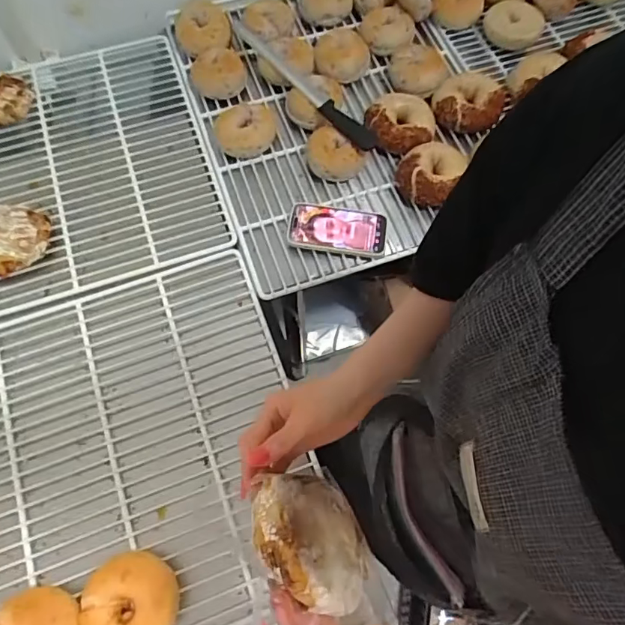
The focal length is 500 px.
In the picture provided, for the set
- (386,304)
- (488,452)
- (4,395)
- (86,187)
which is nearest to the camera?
(488,452)

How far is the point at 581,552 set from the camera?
0.265 metres

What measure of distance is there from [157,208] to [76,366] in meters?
0.266

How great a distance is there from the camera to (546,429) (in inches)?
11.25

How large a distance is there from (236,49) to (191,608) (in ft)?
2.790

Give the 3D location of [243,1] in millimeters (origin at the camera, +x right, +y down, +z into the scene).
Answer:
(-120, -543, 880)

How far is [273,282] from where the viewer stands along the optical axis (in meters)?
0.739

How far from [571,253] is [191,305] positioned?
0.559 meters

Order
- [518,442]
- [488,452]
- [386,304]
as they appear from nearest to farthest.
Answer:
[518,442], [488,452], [386,304]

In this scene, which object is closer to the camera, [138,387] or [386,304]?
[138,387]

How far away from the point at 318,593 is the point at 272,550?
0.141ft

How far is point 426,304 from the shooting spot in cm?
44.7

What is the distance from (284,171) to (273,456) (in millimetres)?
539

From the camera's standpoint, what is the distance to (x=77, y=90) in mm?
865

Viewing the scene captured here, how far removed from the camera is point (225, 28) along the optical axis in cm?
86.6

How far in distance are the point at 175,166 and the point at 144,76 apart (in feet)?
0.637

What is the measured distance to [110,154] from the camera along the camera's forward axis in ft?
2.684

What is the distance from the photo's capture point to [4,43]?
824 mm

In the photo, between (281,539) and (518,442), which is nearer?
(518,442)

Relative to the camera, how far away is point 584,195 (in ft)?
0.865

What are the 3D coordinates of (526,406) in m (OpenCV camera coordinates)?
(0.128, 0.056, 0.302)

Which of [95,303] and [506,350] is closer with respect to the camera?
[506,350]

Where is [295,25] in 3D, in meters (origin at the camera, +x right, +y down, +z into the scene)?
(-0.029, -0.500, 0.877)
